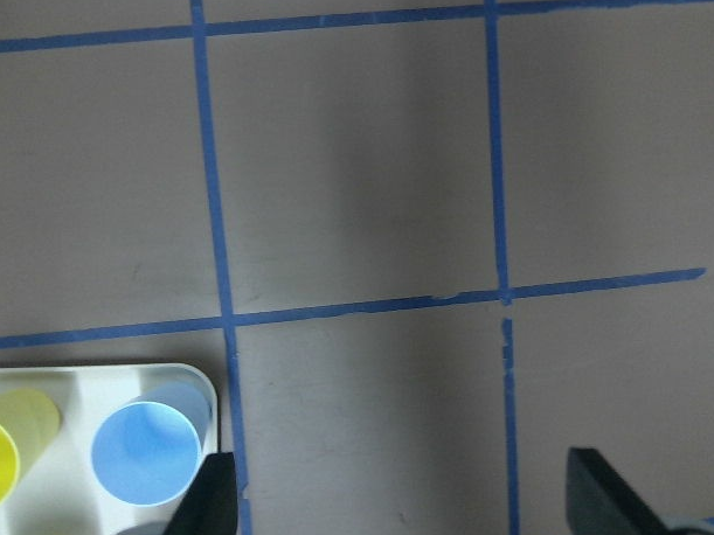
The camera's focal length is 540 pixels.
Operator: Report the depth value at pixel (154, 85). No need to be exact. Spell it out.
Robot: Four hundred thirty-seven millimetres
Operator: I need to know: is pixel (573, 201) over 280 millimetres from the camera?
Robot: Yes
Operator: Could you estimate how far pixel (708, 424) is from the camera? No need to be exact. Spell it out.
Robot: Five hundred seven millimetres
Operator: Is pixel (130, 417) more than 800 millimetres from where the picture was taken?
Robot: No
Operator: distance camera pixel (110, 439)
No need to be exact. Spell it out.
Robot: Four hundred twenty-one millimetres
Operator: How far does pixel (493, 105) lie from the point of view of this shot? No need to be exact. Spell it out.
Robot: Four hundred sixty millimetres
Operator: How far from the camera would you say pixel (275, 127) is? No need to be exact. Spell it out.
Robot: Four hundred forty-eight millimetres
Operator: Estimate how far pixel (130, 417) lies from pixel (493, 105) in the physical scene. No need to be exact. Spell it out.
Robot: Three hundred ninety-eight millimetres
